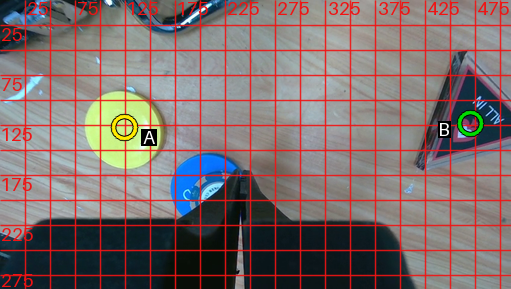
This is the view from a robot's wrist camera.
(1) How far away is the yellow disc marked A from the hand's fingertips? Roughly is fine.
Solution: Measured from the fingertips, the yellow disc marked A is 82mm away.
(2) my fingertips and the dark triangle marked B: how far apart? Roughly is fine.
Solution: Distance from the fingertips to the dark triangle marked B: 135mm.
